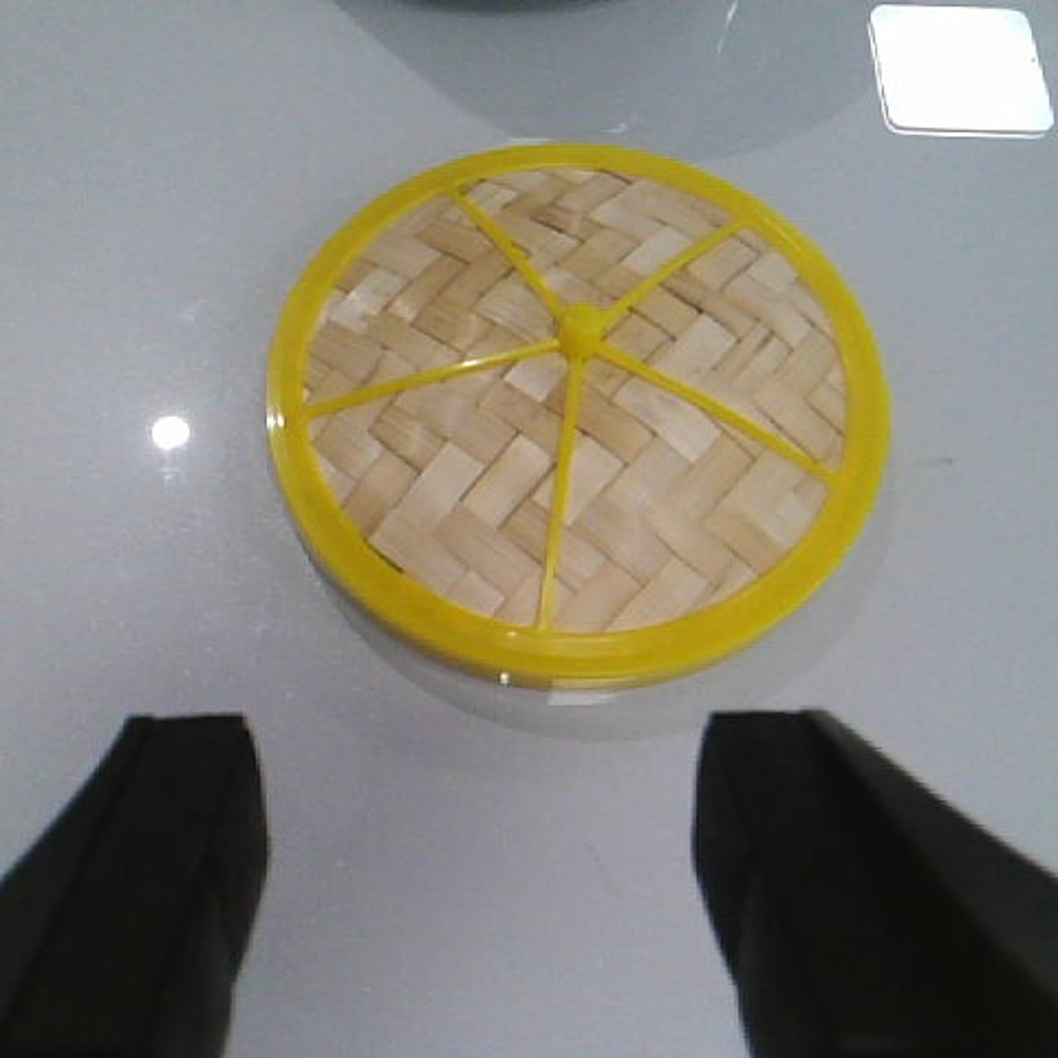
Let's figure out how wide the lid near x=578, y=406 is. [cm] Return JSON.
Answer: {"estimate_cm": 21.6}
